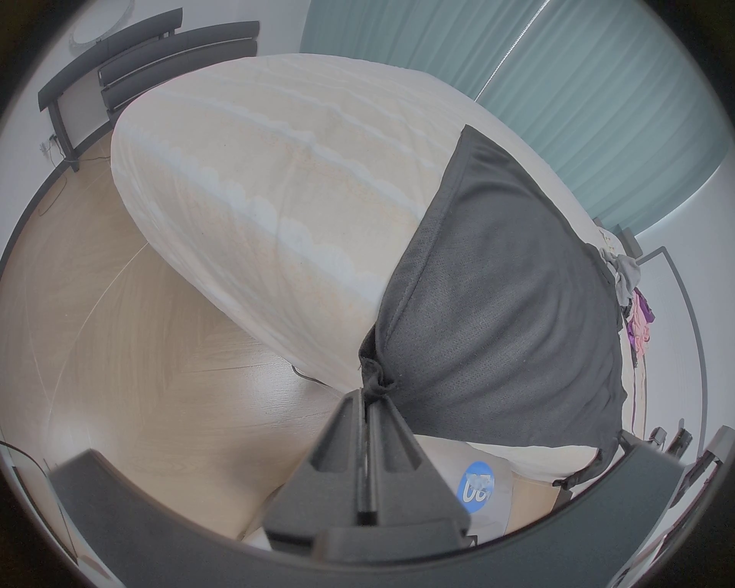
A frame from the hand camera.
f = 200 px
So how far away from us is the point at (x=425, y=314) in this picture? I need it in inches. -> The camera is 4.9 in from the point at (x=425, y=314).
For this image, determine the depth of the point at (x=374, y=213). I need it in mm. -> Approximately 128 mm.
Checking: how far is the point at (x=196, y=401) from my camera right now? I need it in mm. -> Looks like 347 mm.
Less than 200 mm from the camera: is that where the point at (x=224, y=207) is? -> Yes
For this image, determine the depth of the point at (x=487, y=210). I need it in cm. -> The camera is 17.5 cm from the point at (x=487, y=210).
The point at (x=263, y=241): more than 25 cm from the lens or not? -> No
